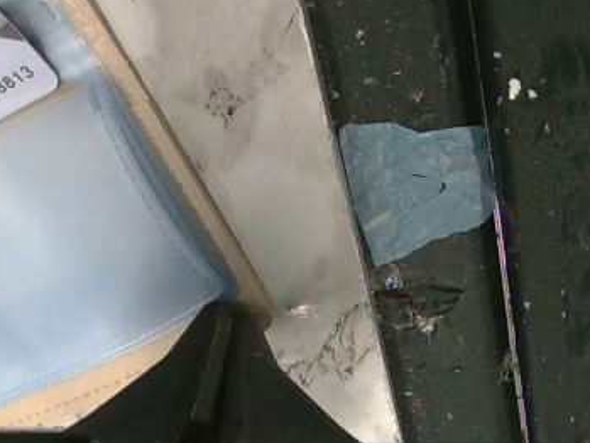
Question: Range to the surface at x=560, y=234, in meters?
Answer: Around 0.142 m.

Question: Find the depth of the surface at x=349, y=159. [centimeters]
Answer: Around 15.2 cm.

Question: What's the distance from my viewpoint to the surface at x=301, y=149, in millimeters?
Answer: Around 134 mm.

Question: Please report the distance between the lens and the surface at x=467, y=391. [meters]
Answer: Around 0.181 m.

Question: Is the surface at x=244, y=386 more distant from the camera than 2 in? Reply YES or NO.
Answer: YES.

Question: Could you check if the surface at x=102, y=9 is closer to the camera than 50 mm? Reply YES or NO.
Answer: NO.

